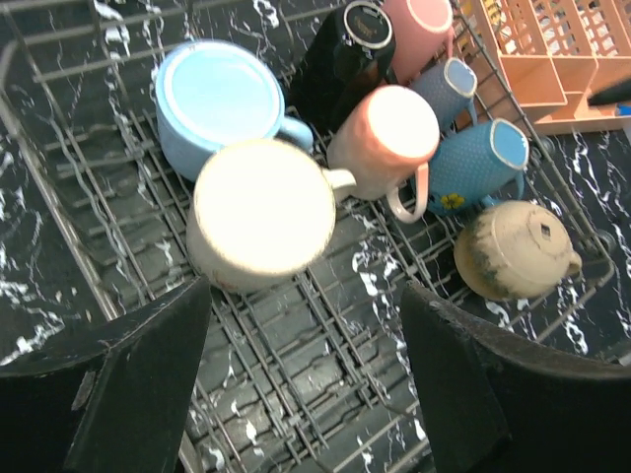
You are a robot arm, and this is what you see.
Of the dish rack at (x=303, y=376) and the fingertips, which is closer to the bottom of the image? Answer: the dish rack at (x=303, y=376)
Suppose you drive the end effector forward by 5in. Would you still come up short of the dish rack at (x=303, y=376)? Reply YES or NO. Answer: NO
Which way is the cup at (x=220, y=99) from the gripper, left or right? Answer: left
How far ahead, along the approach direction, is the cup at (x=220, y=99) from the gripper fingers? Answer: approx. 7.7in
